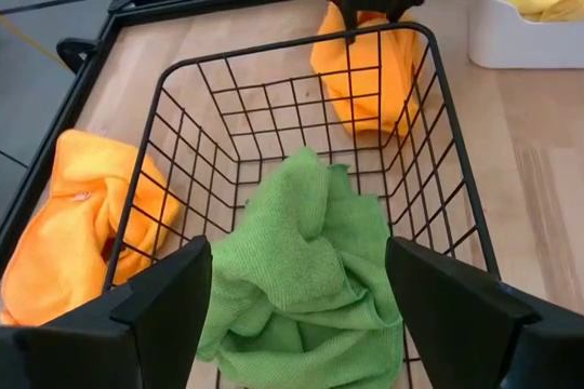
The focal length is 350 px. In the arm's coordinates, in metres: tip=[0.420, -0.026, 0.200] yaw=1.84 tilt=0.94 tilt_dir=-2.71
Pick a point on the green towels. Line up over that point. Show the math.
Green towels: at (309, 259)
Spot straight below the gripper: (335, 349)
Error right in the image: about -0.008 m
Error up in the image: about 0.044 m
Image right, in the arm's axes = (cos(yaw), sin(yaw)) = (cos(1.84), sin(1.84)) = (-0.266, 0.964)
Image up, in the arm's axes = (-sin(yaw), cos(yaw)) = (-0.964, -0.266)
Move = error right * image right + error up * image up = -0.008 * (-0.266, 0.964) + 0.044 * (-0.964, -0.266) = (-0.040, -0.019) m
Target = tip + move = (0.420, -0.026) + (-0.040, -0.019) = (0.380, -0.045) m
Length of the move = sqrt((-0.040)^2 + (-0.019)^2) = 0.044 m
Already lined up (within 0.02 m)? 0.044 >= 0.02, so no
